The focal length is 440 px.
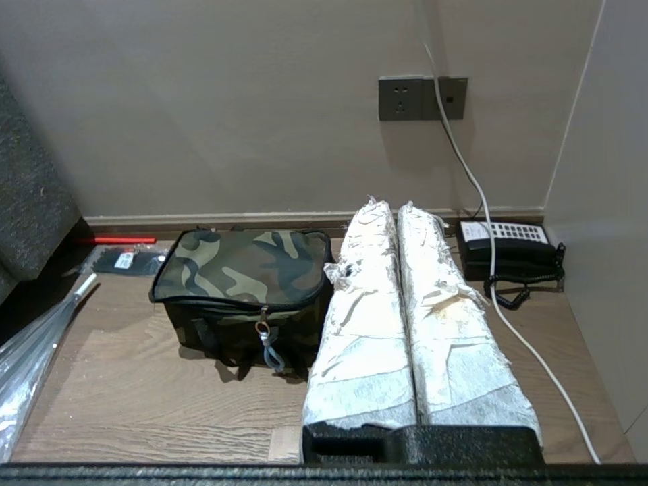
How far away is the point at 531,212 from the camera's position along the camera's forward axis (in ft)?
3.316

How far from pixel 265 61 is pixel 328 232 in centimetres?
42.7

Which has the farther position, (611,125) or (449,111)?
(449,111)

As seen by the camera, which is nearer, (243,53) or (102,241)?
(243,53)

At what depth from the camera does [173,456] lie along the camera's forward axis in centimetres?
74.0

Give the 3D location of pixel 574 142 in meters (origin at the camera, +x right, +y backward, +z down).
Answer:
(0.510, -0.848, -0.206)

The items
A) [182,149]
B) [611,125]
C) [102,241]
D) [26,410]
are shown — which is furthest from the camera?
[102,241]

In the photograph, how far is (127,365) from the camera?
2.941 feet

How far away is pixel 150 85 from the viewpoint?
90.0 centimetres

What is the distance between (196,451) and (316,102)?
0.682m

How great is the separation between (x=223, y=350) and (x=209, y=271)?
0.499 ft

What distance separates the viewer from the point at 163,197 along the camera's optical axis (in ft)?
3.576

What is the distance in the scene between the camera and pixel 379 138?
0.927 metres

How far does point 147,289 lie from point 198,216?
213mm

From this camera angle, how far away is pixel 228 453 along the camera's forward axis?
737mm

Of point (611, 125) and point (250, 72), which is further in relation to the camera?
point (250, 72)

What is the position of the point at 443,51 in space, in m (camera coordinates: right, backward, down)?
(0.224, -0.799, -0.358)

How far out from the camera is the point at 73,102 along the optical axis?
0.942m

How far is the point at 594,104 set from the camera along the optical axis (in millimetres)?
768

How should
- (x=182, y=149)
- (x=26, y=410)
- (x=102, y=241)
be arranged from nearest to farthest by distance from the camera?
1. (x=26, y=410)
2. (x=182, y=149)
3. (x=102, y=241)

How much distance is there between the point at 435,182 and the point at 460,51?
0.292 meters

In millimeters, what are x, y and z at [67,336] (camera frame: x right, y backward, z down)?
(-544, -967, 200)

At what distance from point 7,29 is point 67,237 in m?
0.500
